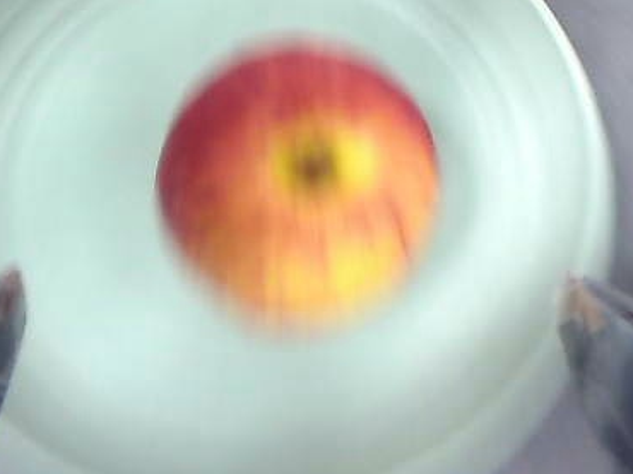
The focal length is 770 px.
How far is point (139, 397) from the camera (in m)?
0.218
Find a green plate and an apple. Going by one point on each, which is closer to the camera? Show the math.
Green plate: pixel (158, 420), depth ≈ 21.6 cm
Apple: pixel (300, 168), depth ≈ 16.9 cm
Comparison: 16.9 < 21.6
Closer to the camera: apple
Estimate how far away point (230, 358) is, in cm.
22.4
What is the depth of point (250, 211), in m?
0.167
